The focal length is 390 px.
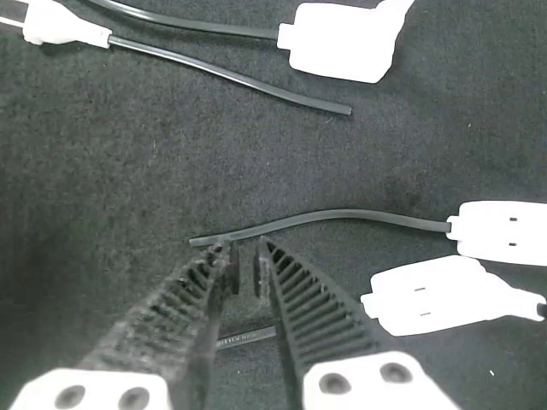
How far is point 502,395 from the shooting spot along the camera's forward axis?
19.0cm

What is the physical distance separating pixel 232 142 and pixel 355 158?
0.208 feet

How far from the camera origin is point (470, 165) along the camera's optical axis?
198mm

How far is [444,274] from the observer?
184 mm

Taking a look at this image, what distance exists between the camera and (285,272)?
4.65 inches

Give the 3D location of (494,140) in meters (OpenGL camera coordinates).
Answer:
(0.115, 0.030, -0.199)

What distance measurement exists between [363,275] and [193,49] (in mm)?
146

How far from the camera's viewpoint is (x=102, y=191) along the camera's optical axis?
200 mm

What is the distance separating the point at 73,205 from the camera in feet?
0.656

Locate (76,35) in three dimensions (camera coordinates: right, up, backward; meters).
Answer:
(-0.098, 0.084, -0.199)

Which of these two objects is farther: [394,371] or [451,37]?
[451,37]

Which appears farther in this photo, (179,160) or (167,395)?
(179,160)

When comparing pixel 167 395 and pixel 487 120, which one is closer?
pixel 167 395

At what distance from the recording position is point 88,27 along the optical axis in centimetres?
19.9

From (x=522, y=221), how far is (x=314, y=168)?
0.098m

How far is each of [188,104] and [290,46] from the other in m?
0.060

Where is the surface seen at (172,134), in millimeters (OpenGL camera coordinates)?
(-50, 34, -202)

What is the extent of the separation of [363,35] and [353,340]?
14.6 cm

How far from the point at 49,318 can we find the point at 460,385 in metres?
0.206

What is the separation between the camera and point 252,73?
0.203 m

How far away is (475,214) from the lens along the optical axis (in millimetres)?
186
